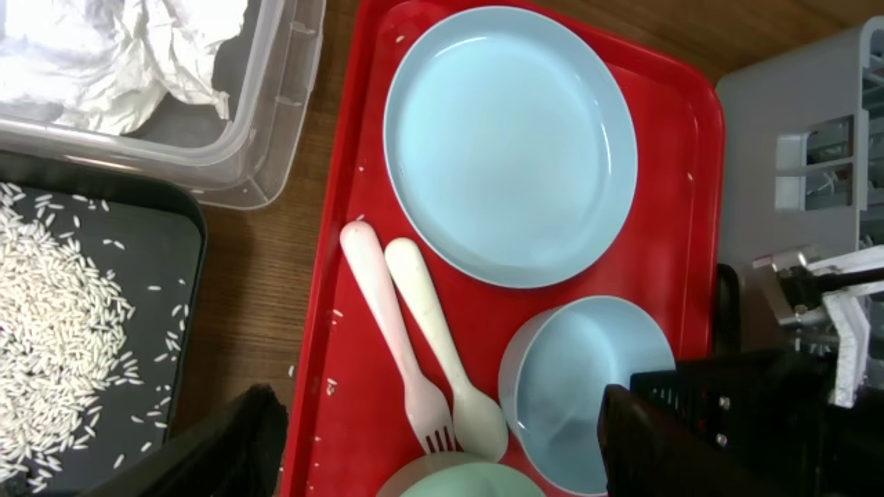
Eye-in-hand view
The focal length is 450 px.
How far ahead of your fingertips is the pale blue plate @ (511, 133), counting only the way the gripper faces? Use metres. Roughly is fine. Number only.
0.24
How far across, left or right, is the black tray @ (155, 220) from the jaws? Use metres. Roughly is fine.
0.15 left
Tell me if the tool tip is pointed at the pale blue plate @ (511, 133) with no more than 0.03 m of miss. Answer yes or no.
no
Calculate the end-effector-frame translation, excluding approach, that aligns the gripper with the red tray @ (351, 439). Use metres. Roughly is fine.
0.05 left; 0.15 down
Going 0.2 m along the direction the fingers point: short of the red tray @ (351, 439) still? Answer yes or no.
no
What's the depth to the black tray @ (155, 220)? Use metres. Roughly is fine. Number only.
0.24
